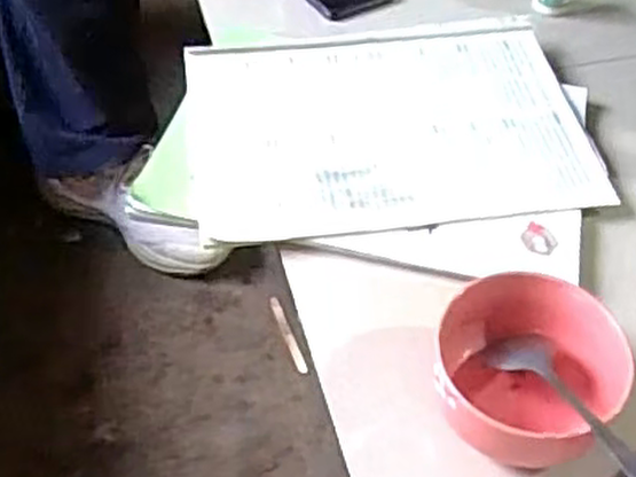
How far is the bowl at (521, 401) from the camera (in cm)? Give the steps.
Edges: (435, 371), (635, 371)
Real size ≈ 10.9 cm
Size in pixels = 635 - 435 = 200 px
Focal length ≈ 860 px
Depth = focal length × real size / size in pixels = 860 × 10.9 / 200 = 46.9 cm
